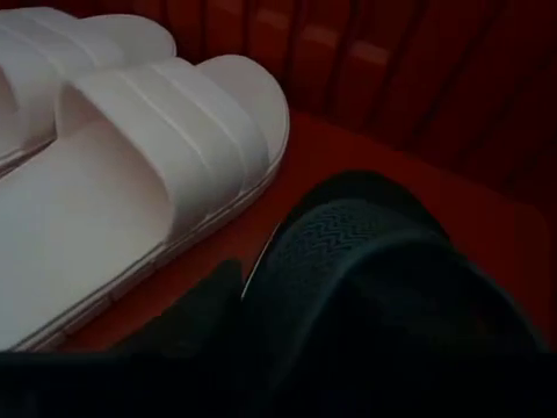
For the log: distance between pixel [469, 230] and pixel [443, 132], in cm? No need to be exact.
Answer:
around 6 cm
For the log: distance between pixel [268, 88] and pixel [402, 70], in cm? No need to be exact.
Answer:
around 8 cm
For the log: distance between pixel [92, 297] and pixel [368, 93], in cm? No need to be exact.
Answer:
around 20 cm
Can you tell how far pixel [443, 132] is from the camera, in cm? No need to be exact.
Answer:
around 24 cm
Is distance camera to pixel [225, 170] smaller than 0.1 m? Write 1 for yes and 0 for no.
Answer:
0
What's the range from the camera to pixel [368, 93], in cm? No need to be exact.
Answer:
around 24 cm
